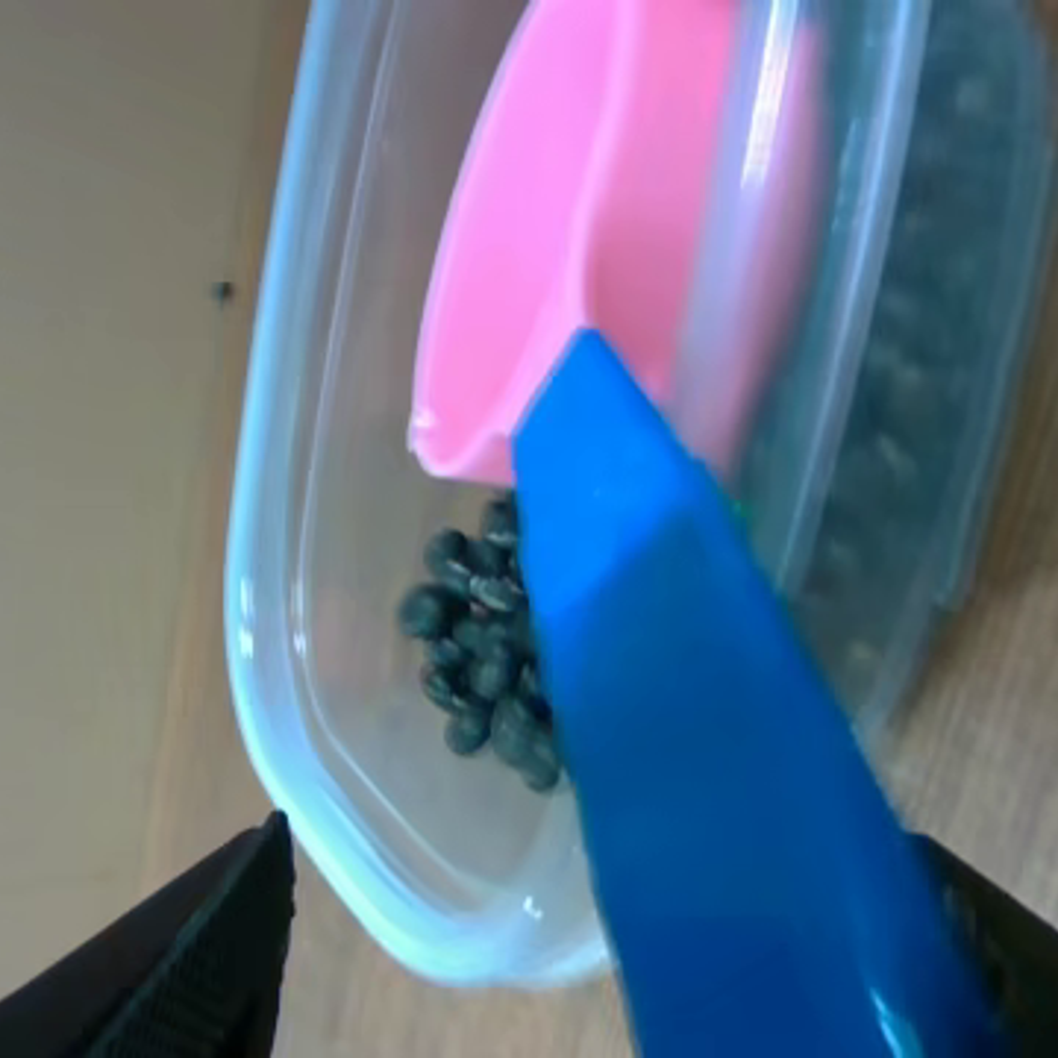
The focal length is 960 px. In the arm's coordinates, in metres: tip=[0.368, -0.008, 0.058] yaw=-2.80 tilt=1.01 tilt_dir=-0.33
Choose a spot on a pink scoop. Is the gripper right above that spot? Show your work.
Pink scoop: pixel (595, 177)
Going straight down, the gripper lands at: (587, 876)
Gap right in the image ≈ 0.006 m
Gap up in the image ≈ 0.070 m
Image right, in the arm's axes = (cos(yaw), sin(yaw)) = (cos(-2.80), sin(-2.80)) = (-0.942, -0.335)
Image up, in the arm's axes = (-sin(yaw), cos(yaw)) = (0.335, -0.942)
Move = gap right × image right + gap up × image up = 0.006 × (-0.942, -0.335) + 0.070 × (0.335, -0.942) = (0.018, -0.068) m
Target = tip + move = (0.368, -0.008) + (0.018, -0.068) = (0.386, -0.076) m
Length of the move = √(0.018² + (-0.068)²) = 0.070 m
Lined up (within 0.02 m)? 0.070 ≥ 0.02, so no
